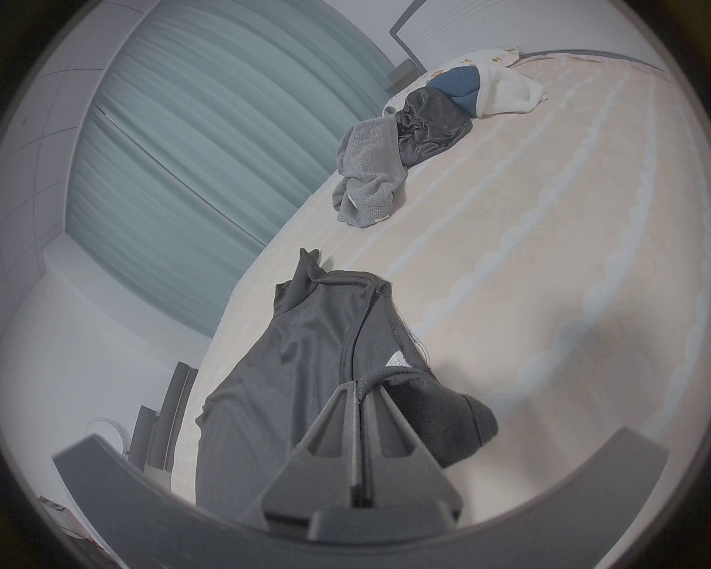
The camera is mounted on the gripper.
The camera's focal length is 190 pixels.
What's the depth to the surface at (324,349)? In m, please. 0.204 metres
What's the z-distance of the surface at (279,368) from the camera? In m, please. 0.248 metres
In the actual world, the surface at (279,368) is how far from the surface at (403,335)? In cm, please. 19.2 centimetres
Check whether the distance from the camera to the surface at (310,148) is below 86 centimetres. No
